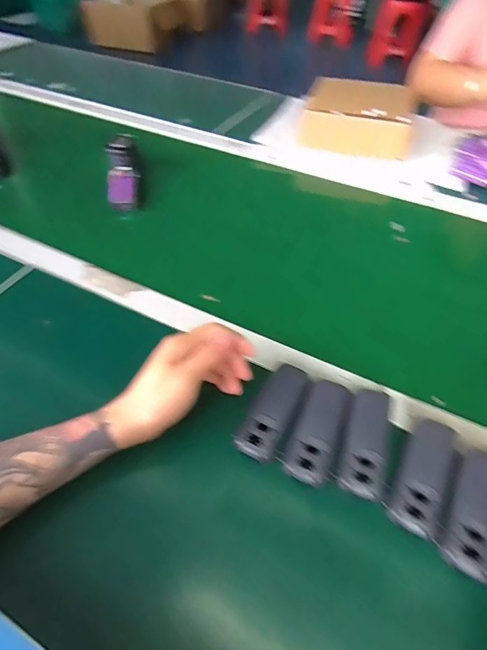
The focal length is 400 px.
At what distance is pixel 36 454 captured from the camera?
33.2 centimetres

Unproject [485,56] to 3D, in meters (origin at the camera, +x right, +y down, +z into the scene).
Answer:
(0.558, -0.618, 0.915)

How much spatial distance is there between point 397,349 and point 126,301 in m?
0.690

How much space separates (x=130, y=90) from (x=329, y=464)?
3.802 feet

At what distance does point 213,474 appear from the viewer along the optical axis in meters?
0.852

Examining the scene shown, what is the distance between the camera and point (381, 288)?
36.94 inches

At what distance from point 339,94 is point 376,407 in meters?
0.673

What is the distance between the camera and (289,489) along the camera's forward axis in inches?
34.43

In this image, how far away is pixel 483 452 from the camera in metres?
0.372

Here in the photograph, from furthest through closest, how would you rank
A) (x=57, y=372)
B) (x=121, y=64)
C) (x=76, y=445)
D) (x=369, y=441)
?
(x=121, y=64) → (x=57, y=372) → (x=369, y=441) → (x=76, y=445)

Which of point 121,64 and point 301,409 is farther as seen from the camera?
point 121,64

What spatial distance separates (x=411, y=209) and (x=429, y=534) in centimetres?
73.4

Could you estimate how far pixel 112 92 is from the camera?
3.576 ft

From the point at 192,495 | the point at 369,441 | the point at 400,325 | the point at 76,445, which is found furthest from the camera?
the point at 400,325

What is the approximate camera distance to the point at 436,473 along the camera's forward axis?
361 mm

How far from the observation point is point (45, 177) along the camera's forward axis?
1.150 metres

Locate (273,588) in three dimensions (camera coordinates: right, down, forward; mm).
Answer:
(64, 556, 840)

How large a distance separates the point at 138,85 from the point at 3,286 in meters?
0.860

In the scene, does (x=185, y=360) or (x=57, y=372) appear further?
(x=57, y=372)

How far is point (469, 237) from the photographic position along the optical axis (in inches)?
34.45

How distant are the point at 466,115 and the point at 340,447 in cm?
103.8

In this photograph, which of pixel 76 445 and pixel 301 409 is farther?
pixel 301 409

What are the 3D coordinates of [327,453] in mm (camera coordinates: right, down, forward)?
(78, 120, 373)
